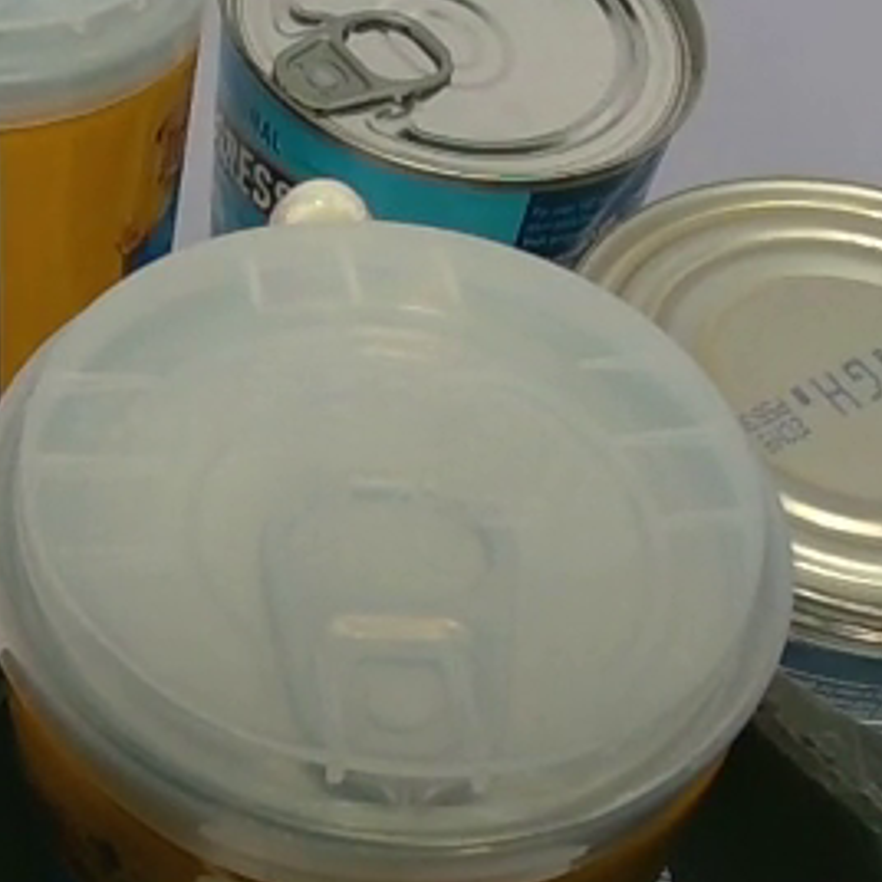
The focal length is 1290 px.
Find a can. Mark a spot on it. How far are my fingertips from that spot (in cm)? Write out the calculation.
Where the fingertips would meet: at (361, 640), depth ~ 14.9 cm
Can: at (462, 44), depth ~ 22.2 cm
Forward = object depth - fingertip depth = 22.2 - 14.9 = 7.3 cm
Right of the fingertips ~ 1.7 cm
Down from the fingertips ~ -9.3 cm
Distance = sqrt(forward**2 + right**2 + down**2) = sqrt(7.3**2 + 1.7**2 + (-9.3)**2) = 11.9 cm
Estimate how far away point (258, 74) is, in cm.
20.9
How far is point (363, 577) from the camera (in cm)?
9.6
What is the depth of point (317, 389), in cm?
10.8
